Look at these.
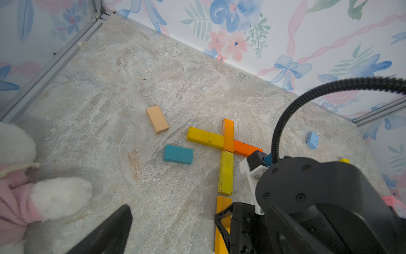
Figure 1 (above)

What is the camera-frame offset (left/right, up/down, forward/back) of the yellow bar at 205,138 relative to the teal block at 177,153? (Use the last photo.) right: 5.8 centimeters, up: 2.8 centimeters and forward: 4.0 centimeters
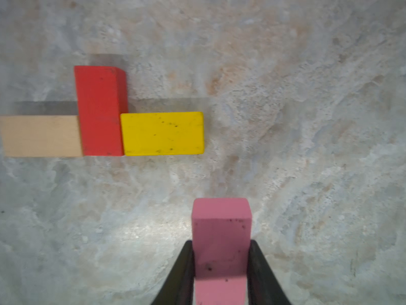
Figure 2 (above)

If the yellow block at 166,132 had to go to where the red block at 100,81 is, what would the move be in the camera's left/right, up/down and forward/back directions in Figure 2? left: 4.5 centimeters, up: 3.3 centimeters and back: 0.7 centimeters
